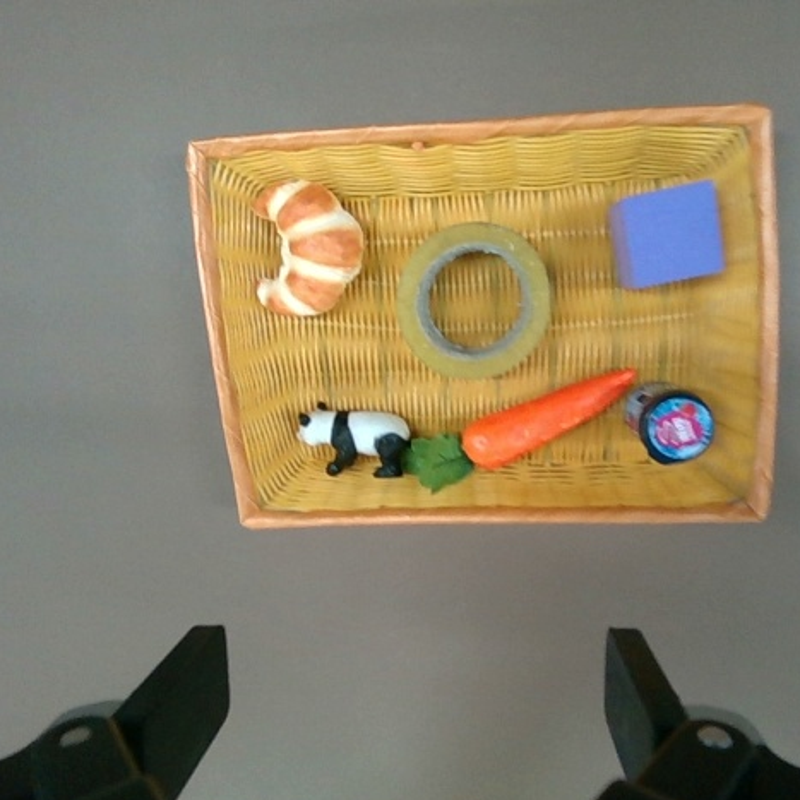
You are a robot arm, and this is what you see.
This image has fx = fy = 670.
lateral gap from the fingertips to the basket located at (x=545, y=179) - Right 7 cm.
distance camera to the basket - 49 cm.
gripper tip distance to the tape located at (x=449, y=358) - 33 cm.
